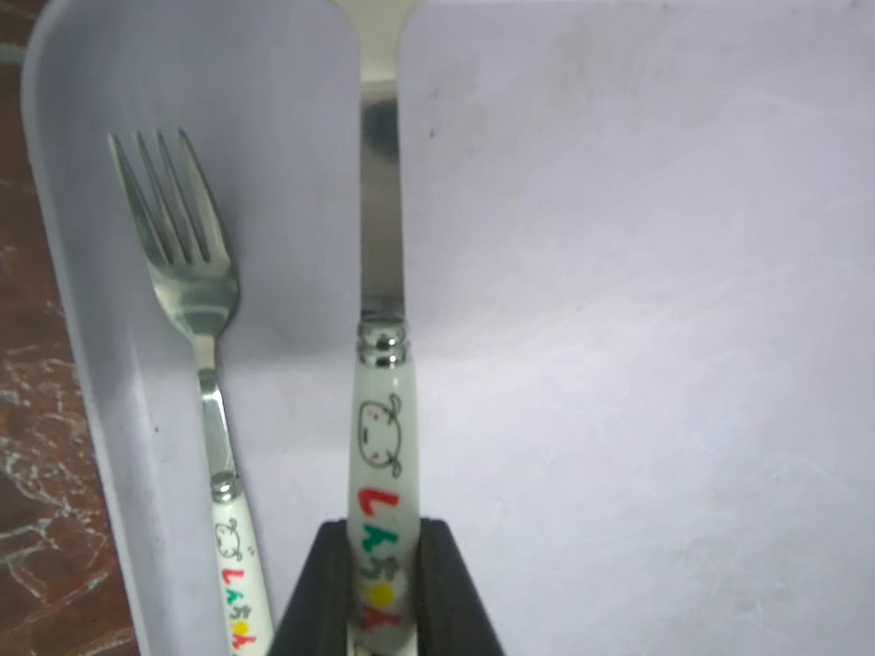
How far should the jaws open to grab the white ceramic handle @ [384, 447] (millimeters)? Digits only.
12
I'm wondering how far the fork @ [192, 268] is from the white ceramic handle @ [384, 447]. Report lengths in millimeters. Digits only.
77
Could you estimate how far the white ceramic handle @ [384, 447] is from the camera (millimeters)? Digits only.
77
